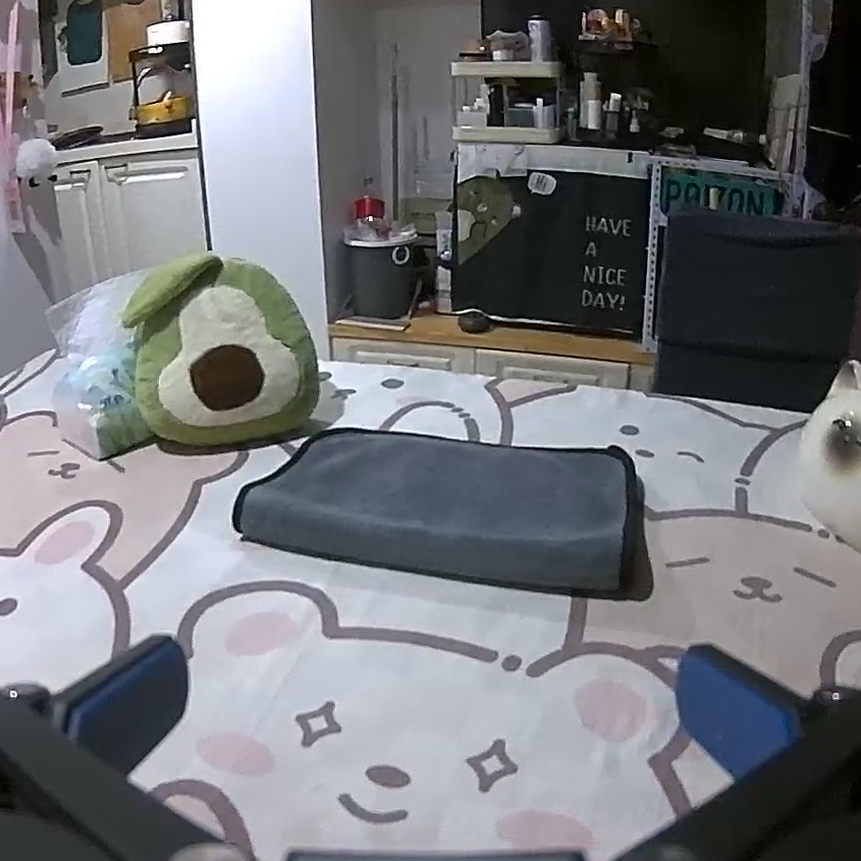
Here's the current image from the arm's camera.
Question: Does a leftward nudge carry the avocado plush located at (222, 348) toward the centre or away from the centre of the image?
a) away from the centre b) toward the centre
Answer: a

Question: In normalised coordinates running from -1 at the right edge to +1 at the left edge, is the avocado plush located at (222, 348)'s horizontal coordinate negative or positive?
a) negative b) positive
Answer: b

